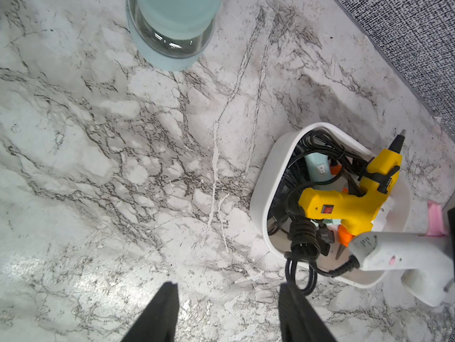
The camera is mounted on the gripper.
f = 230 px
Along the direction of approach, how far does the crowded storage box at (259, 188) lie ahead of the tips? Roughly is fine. 0.20 metres
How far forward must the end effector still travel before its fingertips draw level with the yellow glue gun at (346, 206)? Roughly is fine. 0.15 metres
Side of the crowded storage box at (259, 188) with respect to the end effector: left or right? Right
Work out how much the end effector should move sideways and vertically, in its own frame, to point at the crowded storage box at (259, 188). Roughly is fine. Right by 0.05 metres; down by 0.08 metres
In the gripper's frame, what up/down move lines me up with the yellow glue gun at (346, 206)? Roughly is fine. Down by 0.07 metres
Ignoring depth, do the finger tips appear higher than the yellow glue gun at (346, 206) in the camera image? No
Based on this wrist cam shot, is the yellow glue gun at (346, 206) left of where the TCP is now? No
